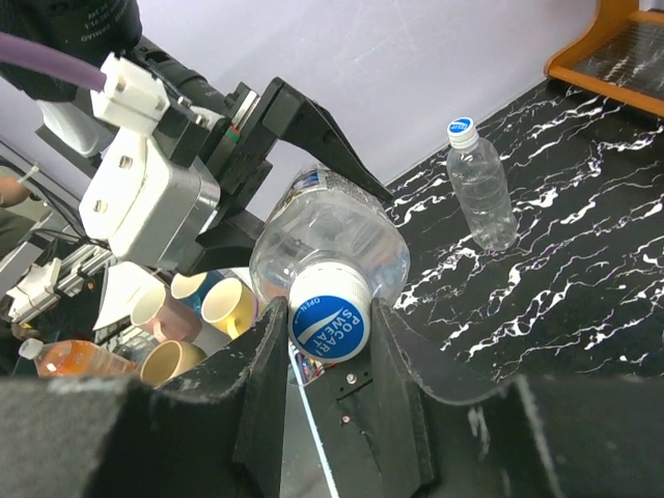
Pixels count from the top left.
Prompt: Tell which is farther away: the spot at x=642, y=118 or the spot at x=137, y=297.
Response: The spot at x=137, y=297

Prompt: Say whether the spot at x=543, y=338 sits closer to the lens than the spot at x=159, y=108 does.
Response: No

Prompt: Work out how far the spot at x=577, y=366 is from the spot at x=642, y=118.
Response: 411 mm

